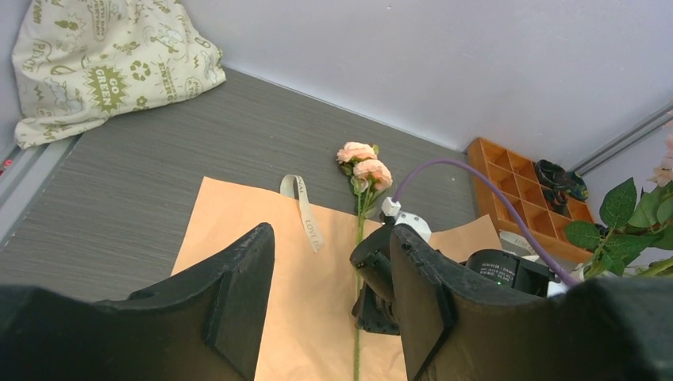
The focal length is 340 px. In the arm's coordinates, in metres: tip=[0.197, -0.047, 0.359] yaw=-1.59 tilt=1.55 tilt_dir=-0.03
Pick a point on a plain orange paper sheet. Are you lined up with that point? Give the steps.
Plain orange paper sheet: pixel (307, 352)
Going straight down, the gripper lands at: (211, 378)
Offset right in the image ≈ 0.115 m
Offset up in the image ≈ 0.039 m
Image right, in the arm's axes = (cos(yaw), sin(yaw)) = (cos(-1.59), sin(-1.59)) = (-0.019, -1.000)
Image up, in the arm's axes = (-sin(yaw), cos(yaw)) = (1.000, -0.019)
Move = offset right × image right + offset up × image up = 0.115 × (-0.019, -1.000) + 0.039 × (1.000, -0.019) = (0.037, -0.116) m
New position = tip + move = (0.197, -0.047) + (0.037, -0.116) = (0.234, -0.163) m
Length of the move = √(0.037² + (-0.116)²) = 0.122 m
Lined up (within 0.02 m)? 0.122 ≥ 0.02, so no
